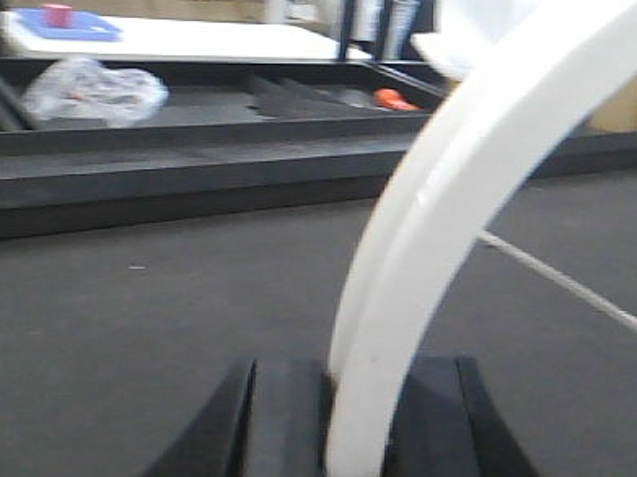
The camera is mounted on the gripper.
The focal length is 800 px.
Say the depth of point (165, 249).
[a] 53.2 cm
[b] 97.0 cm
Answer:
[b]
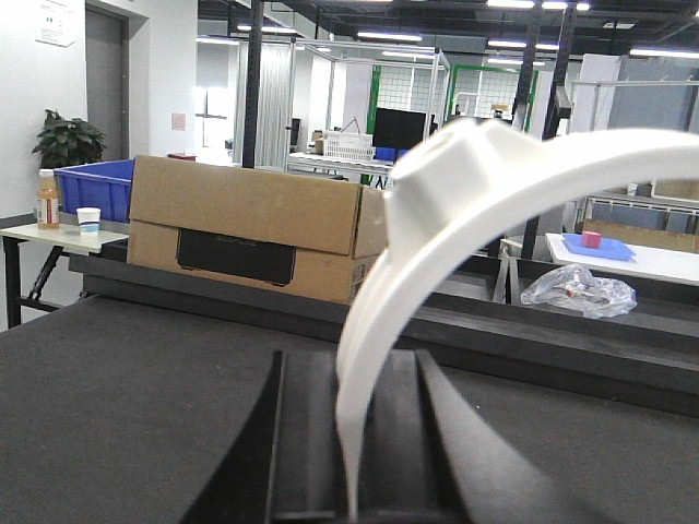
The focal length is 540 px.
Say the depth of point (440, 174).
[a] 12.4 cm
[b] 17.3 cm
[c] 8.8 cm
Answer:
[c]
